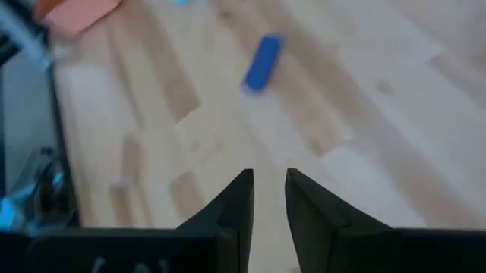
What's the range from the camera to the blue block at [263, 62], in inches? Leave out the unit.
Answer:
12.3
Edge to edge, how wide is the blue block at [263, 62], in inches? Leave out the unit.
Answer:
1.3
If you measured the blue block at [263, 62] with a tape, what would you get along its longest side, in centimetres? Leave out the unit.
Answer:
8.4
